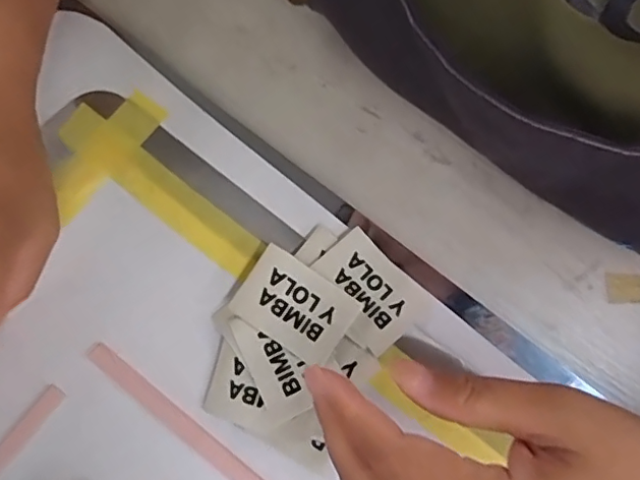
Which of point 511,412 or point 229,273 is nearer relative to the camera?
point 511,412

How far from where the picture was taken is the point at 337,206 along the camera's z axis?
31.4cm

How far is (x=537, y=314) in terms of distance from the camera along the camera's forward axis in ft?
1.06

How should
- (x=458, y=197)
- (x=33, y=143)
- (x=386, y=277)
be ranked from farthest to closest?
(x=458, y=197) → (x=386, y=277) → (x=33, y=143)

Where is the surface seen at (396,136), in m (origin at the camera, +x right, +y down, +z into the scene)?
(0.046, -0.062, 0.339)

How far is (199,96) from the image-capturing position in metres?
0.34

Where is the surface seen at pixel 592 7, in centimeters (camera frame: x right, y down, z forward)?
(9.7, -8.3, 20.2)

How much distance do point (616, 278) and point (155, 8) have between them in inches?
12.58

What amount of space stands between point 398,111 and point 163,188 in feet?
0.47

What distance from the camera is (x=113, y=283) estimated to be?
30.3 centimetres

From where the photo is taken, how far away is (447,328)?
0.976ft

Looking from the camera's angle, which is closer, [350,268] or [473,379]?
[473,379]

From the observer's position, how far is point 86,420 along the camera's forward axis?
29.5 centimetres

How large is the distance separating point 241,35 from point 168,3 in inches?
1.98

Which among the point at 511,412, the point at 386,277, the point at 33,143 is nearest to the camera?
the point at 511,412

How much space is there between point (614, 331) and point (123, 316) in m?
0.27

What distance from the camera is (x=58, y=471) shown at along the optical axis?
0.29 meters

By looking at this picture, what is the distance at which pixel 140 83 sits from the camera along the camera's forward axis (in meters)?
0.32

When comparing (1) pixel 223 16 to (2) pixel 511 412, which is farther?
(1) pixel 223 16

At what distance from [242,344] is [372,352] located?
0.07 metres

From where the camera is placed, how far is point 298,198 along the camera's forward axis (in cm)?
31.5

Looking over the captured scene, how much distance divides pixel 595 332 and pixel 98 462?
0.915 ft

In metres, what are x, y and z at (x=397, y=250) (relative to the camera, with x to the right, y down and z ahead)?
(0.042, 0.006, 0.311)
